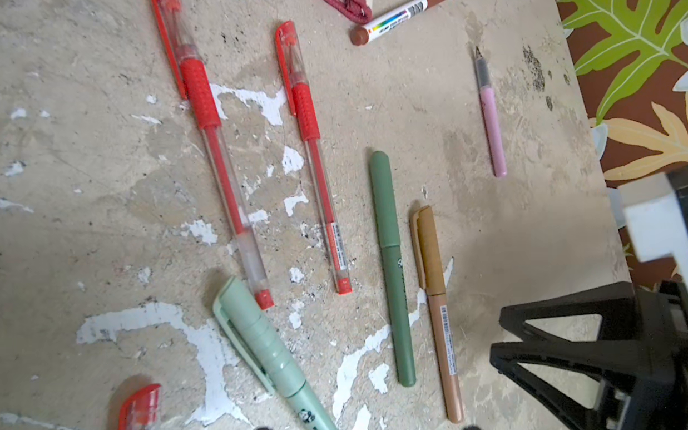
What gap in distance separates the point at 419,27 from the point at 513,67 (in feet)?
0.540

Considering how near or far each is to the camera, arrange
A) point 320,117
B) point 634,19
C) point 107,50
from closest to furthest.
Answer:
point 107,50
point 320,117
point 634,19

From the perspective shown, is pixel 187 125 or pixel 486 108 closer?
pixel 187 125

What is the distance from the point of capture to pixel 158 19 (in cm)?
18.0

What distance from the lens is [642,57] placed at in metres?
0.548

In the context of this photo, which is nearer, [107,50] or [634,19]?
[107,50]

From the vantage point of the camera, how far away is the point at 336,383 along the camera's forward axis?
0.196 metres

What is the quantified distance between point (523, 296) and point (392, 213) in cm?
18.0

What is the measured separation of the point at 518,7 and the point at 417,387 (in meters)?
0.449

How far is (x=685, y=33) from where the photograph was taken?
1.663 ft

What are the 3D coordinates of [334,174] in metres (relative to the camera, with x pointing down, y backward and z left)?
(-0.022, -0.227, 0.005)

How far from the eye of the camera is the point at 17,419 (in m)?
0.124

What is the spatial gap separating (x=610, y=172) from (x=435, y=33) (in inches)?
17.72

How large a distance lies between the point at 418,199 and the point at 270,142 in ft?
0.381

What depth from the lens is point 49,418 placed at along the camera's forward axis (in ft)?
0.422

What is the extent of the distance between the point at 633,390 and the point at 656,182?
0.303ft

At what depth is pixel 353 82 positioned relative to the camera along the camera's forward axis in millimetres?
255

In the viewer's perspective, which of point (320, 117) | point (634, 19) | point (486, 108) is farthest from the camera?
point (634, 19)

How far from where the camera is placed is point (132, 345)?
14.7 centimetres

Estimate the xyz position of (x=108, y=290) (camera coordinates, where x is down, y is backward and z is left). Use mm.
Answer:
(27, -147, 89)

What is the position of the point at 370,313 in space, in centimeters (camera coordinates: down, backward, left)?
(5.5, -22.0, -1.7)

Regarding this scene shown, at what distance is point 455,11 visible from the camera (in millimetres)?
362

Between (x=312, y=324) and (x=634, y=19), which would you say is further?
(x=634, y=19)
